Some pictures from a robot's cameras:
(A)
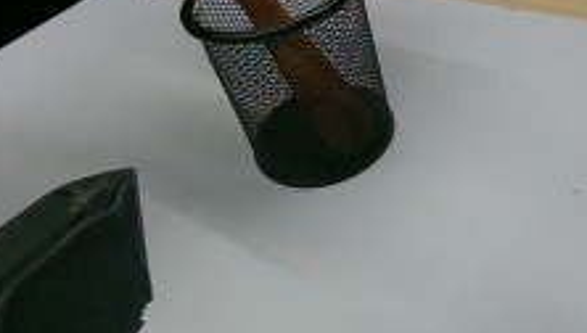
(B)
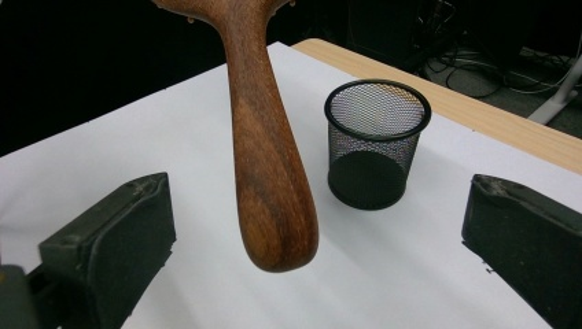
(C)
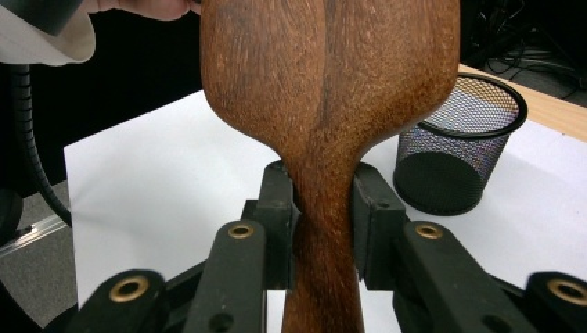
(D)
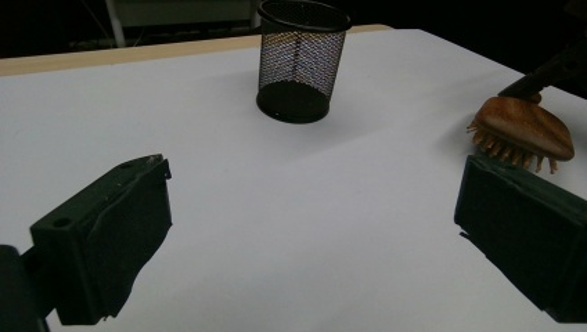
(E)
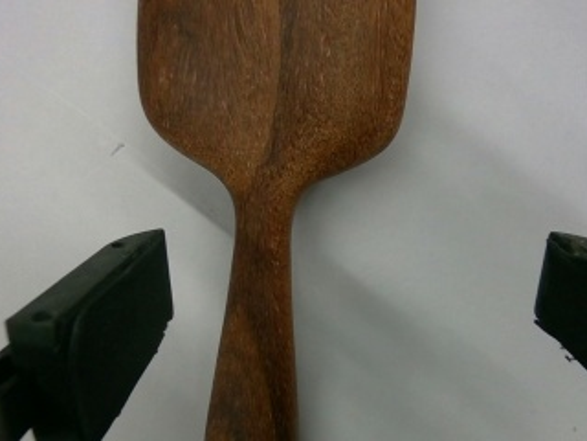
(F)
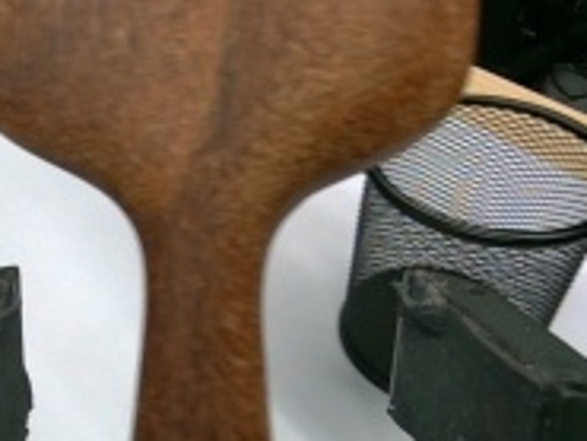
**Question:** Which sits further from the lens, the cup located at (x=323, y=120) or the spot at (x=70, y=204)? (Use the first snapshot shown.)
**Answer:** the cup located at (x=323, y=120)

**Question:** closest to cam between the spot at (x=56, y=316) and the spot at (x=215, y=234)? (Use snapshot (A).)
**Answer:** the spot at (x=56, y=316)

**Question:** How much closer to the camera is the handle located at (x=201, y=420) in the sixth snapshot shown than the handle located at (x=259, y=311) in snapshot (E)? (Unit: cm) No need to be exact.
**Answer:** 3 cm

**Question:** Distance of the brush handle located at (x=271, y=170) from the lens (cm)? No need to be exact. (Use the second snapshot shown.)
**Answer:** 11 cm

